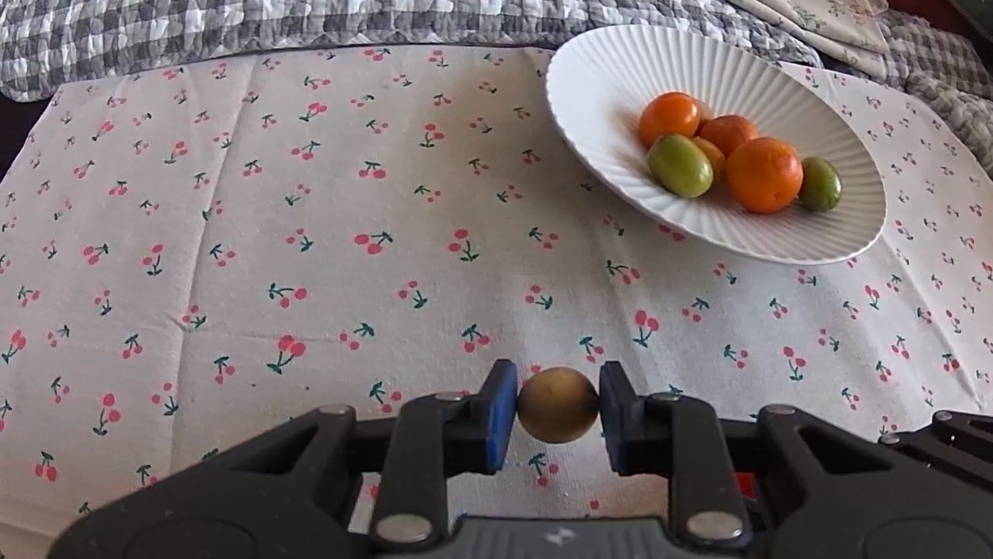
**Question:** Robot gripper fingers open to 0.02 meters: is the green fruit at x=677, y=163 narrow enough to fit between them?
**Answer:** no

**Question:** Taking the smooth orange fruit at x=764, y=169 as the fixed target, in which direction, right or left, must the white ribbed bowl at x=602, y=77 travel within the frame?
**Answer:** right

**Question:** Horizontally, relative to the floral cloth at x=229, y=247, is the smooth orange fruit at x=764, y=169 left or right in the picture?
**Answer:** right

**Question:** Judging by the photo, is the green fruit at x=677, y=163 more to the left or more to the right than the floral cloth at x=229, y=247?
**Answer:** right

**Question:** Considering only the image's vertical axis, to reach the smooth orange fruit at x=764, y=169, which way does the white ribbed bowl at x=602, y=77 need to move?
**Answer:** down

